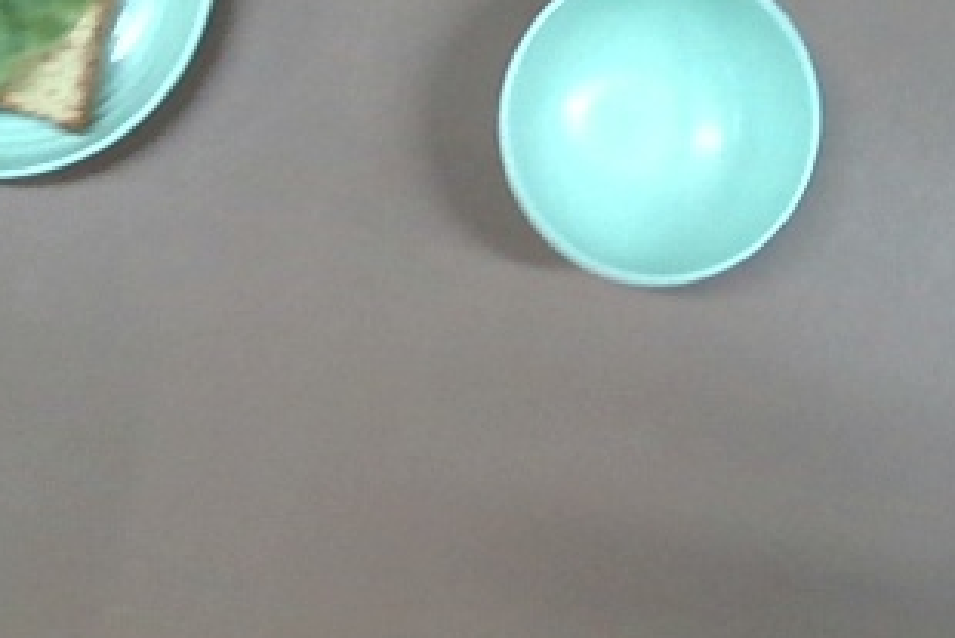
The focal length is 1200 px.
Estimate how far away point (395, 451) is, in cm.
56.1
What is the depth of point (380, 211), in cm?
55.0
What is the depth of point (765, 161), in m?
0.521
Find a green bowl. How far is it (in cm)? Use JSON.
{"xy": [660, 100], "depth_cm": 53.9}
